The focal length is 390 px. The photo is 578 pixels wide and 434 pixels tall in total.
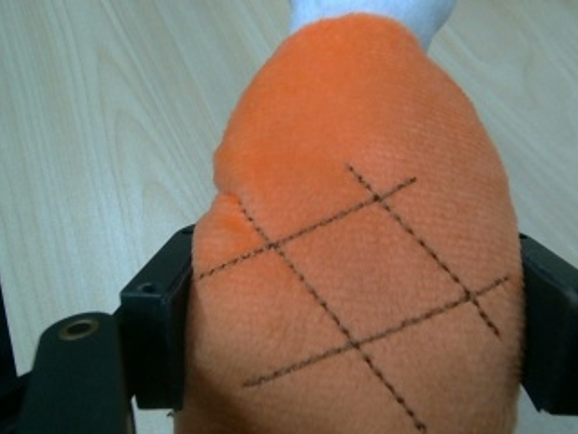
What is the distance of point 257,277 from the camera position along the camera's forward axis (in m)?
0.068

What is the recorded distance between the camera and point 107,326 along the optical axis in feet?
0.216

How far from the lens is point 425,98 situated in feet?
0.242

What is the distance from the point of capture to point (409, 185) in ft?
0.221

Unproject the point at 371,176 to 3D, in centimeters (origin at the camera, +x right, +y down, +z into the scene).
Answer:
(1.4, -0.7, 6.8)

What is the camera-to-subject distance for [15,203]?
7.01 inches

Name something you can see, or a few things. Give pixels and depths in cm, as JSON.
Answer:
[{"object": "toy", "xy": [360, 263], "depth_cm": 6.6}]

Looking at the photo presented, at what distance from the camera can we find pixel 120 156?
0.181 metres

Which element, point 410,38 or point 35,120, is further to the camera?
point 35,120

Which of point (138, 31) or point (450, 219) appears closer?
point (450, 219)

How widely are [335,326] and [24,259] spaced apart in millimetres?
156

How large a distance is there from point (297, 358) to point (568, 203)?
13.9cm

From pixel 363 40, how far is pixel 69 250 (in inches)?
5.78

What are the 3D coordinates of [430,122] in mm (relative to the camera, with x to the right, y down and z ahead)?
(27, -18, 72)

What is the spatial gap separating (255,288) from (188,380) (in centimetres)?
2.3

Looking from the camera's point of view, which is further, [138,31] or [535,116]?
[138,31]

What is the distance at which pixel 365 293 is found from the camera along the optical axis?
66mm

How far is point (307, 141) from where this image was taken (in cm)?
7.1
